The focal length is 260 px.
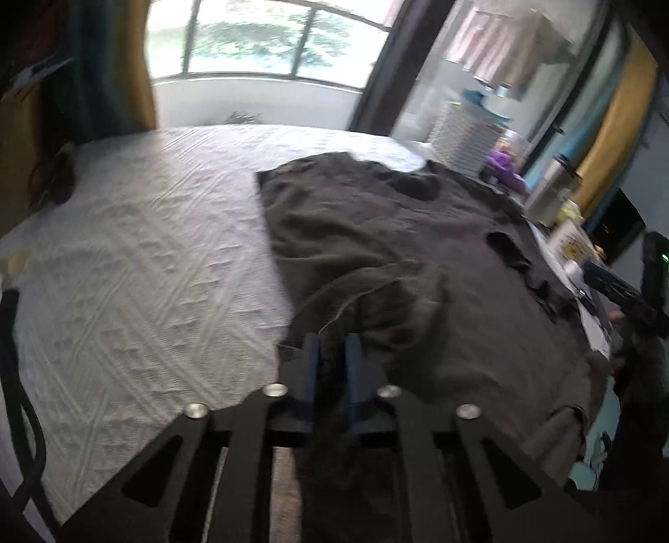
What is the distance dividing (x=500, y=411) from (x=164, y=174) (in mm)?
350

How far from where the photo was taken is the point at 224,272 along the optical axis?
0.15 m

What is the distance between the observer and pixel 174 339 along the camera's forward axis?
0.12 meters

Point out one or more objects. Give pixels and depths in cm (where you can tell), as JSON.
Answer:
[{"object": "dark t-shirt", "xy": [397, 259], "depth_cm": 19.8}, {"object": "black cable", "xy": [16, 376]}]

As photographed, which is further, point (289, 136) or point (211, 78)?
point (211, 78)

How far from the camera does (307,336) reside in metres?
0.11

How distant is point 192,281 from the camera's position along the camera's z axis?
0.14m

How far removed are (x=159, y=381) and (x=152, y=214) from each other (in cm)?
12.8

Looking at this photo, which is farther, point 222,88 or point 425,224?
point 222,88

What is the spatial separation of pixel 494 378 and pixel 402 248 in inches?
5.41

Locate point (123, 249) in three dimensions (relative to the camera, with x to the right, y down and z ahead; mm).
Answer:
(-144, -19, 134)

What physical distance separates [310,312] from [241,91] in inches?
67.99

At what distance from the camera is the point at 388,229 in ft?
0.75

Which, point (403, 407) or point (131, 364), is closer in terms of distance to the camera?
point (403, 407)

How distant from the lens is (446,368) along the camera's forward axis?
0.522 feet

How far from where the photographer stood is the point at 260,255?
17.1 cm

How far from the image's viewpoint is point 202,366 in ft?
0.38

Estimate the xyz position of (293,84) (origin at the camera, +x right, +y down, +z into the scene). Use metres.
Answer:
(-0.263, -1.292, 1.367)
